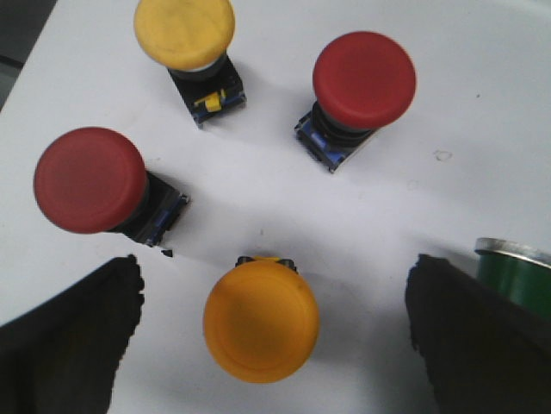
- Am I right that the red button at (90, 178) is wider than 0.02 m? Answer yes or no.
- Yes.
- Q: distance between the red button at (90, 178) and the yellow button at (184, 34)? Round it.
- 0.06 m.
